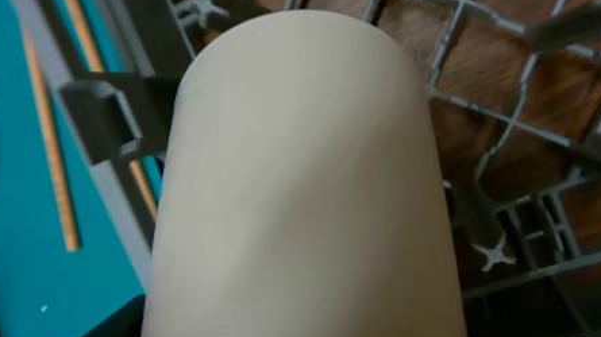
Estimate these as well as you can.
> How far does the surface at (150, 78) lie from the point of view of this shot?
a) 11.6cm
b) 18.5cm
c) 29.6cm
b)
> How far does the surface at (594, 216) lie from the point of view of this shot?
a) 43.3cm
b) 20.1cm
b)
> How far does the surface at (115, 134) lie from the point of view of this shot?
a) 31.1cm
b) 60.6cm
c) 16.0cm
c)
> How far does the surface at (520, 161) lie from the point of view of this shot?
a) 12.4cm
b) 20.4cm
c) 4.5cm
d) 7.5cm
b)
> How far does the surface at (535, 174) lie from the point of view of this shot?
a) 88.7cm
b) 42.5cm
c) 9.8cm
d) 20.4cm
d)
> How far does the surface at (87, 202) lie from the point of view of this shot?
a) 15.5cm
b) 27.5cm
b)
